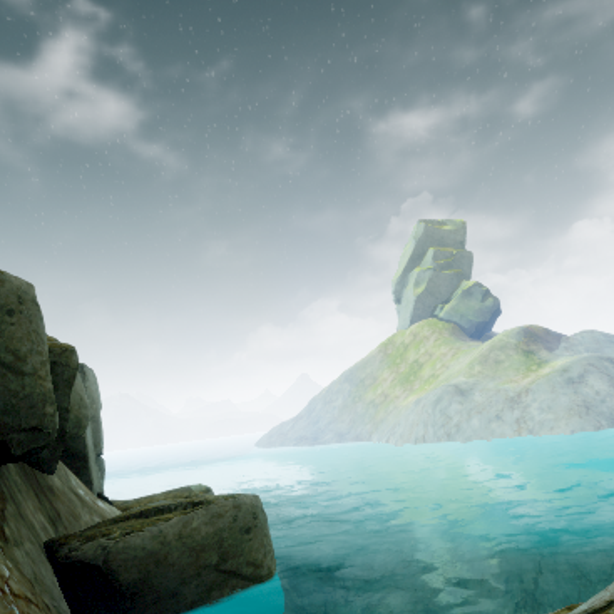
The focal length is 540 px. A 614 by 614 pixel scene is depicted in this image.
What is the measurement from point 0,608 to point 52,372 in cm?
429

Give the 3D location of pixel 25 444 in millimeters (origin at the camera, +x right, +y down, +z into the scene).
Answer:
(-4030, 1981, 7141)

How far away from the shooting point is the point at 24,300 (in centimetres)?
749

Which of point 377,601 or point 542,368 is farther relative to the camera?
point 542,368

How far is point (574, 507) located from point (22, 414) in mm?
25833

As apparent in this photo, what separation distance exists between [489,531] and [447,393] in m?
15.2

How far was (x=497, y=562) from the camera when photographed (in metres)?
23.0

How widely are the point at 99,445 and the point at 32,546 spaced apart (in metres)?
8.66

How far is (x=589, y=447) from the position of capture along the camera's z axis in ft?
97.5

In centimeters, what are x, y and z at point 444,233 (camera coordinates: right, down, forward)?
(1677, -830, 7094)

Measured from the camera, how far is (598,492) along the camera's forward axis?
26.0 metres

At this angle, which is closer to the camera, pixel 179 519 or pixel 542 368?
pixel 179 519

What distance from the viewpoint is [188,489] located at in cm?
1326

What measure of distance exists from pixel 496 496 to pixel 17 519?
26.9 meters

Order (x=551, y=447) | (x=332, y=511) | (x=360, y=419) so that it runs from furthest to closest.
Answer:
(x=360, y=419), (x=332, y=511), (x=551, y=447)

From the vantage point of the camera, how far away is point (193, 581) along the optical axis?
7.41 m

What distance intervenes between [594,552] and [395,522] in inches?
460

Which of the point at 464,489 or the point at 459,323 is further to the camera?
the point at 459,323

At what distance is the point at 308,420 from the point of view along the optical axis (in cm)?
6272

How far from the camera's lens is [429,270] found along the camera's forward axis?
221ft

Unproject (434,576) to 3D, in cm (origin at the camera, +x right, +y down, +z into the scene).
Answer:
(610, 1306, 2444)

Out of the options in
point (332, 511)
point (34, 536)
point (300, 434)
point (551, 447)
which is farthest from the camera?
point (300, 434)

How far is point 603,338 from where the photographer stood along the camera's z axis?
4410cm
